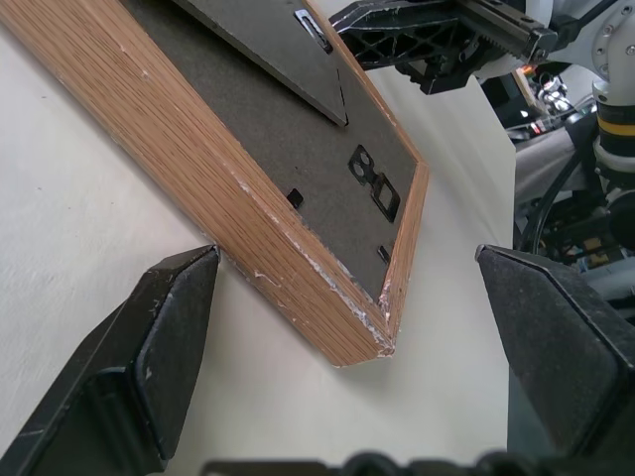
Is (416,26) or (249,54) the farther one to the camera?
(416,26)

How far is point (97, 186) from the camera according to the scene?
0.094 metres

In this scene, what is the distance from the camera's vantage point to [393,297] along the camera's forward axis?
0.394ft

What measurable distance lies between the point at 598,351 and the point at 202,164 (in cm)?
8.7

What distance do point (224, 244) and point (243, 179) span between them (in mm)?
21

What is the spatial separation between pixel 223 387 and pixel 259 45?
0.311 ft

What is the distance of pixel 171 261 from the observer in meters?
0.086

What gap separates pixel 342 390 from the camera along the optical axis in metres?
0.122

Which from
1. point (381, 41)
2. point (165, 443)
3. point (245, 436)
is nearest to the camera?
point (165, 443)

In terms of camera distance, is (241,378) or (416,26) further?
(416,26)

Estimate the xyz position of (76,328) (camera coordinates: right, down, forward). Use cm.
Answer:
(-5.0, 1.9, 8.1)

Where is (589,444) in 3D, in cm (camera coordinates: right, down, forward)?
(4.5, 3.4, 6.3)

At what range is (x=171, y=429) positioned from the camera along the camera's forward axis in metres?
0.071

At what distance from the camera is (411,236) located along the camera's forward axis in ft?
0.509

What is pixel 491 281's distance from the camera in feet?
0.313

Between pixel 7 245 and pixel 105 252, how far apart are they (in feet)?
0.060

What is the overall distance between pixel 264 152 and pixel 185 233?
1.20 inches

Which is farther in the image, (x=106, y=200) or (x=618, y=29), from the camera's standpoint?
(x=618, y=29)

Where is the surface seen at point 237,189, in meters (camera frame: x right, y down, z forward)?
(-0.019, -0.012, 0.093)

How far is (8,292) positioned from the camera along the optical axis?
0.074 meters

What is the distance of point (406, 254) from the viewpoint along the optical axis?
5.68 inches

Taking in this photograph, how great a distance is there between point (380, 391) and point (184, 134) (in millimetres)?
101

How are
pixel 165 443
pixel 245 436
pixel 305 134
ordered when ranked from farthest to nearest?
pixel 305 134 > pixel 245 436 > pixel 165 443
